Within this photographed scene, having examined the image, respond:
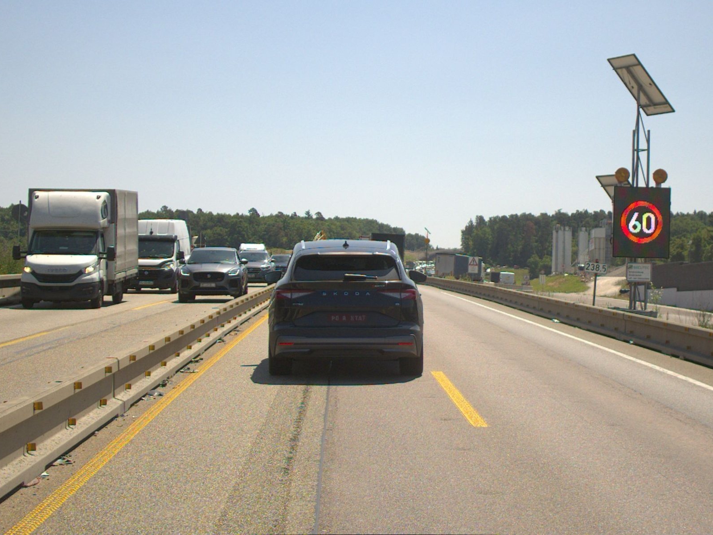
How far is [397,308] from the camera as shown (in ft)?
54.2

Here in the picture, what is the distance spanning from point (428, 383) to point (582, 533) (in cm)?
886

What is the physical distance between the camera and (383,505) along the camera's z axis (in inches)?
353

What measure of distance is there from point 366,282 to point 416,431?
441 cm

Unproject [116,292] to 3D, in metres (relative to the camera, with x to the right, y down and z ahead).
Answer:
(-6.27, 0.64, 40.08)

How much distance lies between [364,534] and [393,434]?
14.0 feet

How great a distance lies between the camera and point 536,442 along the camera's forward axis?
11756 mm

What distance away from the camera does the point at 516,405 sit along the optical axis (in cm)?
1464

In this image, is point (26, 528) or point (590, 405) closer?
point (26, 528)

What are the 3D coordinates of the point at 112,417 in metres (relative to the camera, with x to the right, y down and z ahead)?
(-1.99, 1.22, 12.46)

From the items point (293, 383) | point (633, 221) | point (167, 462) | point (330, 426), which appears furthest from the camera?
point (633, 221)

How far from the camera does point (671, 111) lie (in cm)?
3663

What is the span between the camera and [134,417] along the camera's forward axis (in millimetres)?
13481

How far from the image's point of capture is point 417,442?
11.8 m

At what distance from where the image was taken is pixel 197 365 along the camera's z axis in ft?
63.9

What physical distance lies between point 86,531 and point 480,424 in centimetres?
550

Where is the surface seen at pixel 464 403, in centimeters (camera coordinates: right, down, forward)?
(104, 131, 1478)

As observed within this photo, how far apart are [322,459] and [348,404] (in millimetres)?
3775

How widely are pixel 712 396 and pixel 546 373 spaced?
8.61ft

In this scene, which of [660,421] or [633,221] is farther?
[633,221]

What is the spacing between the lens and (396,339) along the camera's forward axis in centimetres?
1648

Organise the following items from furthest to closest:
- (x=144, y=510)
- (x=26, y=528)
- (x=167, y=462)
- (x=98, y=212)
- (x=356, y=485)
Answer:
(x=98, y=212) → (x=167, y=462) → (x=356, y=485) → (x=144, y=510) → (x=26, y=528)

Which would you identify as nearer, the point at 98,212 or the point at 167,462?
the point at 167,462
